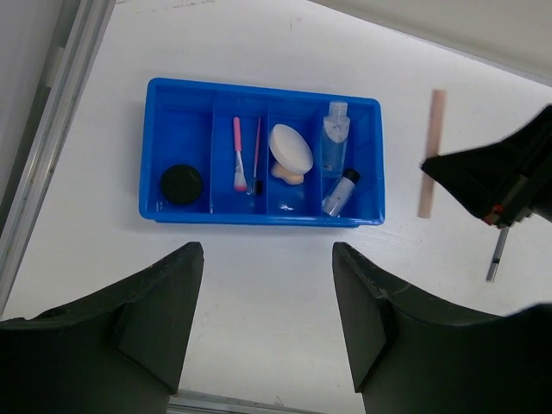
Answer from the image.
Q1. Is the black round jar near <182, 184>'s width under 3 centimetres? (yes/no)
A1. no

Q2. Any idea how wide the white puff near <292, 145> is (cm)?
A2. 8.6 centimetres

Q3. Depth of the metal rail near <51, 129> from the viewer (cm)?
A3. 53.0 centimetres

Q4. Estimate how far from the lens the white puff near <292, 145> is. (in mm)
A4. 531 millimetres

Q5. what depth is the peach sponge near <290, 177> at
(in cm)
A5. 53.4 centimetres

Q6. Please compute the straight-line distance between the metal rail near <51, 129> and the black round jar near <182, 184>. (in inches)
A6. 9.3 inches

